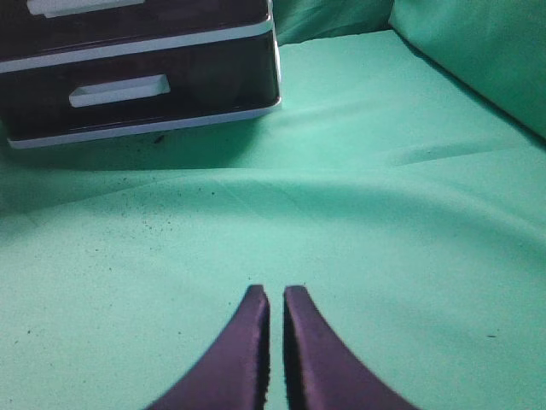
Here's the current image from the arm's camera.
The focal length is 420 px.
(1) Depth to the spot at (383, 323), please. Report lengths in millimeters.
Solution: 226mm
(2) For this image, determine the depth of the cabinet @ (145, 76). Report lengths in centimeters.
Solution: 38.1cm
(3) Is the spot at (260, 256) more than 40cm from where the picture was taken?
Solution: no
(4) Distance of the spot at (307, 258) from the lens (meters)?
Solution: 0.267m
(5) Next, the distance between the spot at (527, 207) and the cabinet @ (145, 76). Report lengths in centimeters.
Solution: 32.2cm
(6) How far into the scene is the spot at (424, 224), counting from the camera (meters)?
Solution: 0.274m
